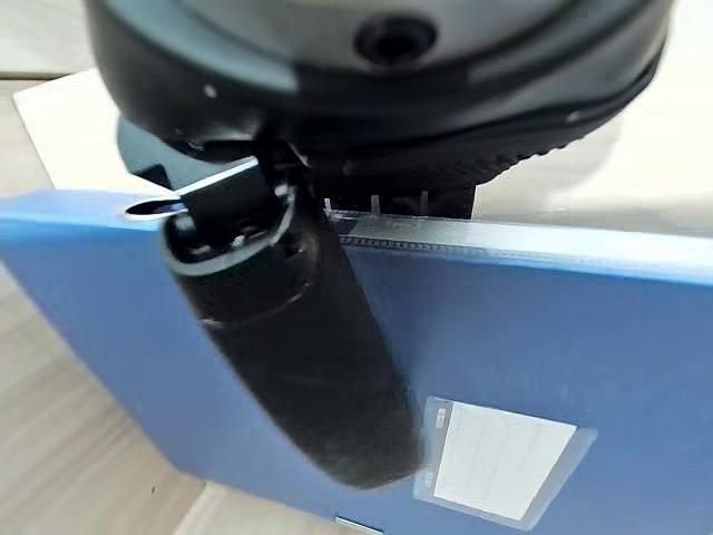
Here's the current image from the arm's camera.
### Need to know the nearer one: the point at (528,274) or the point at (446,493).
the point at (528,274)

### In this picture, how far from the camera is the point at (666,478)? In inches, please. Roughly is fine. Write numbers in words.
five inches

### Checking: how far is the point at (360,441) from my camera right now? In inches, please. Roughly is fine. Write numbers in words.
three inches

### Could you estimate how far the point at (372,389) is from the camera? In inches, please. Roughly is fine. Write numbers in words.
three inches

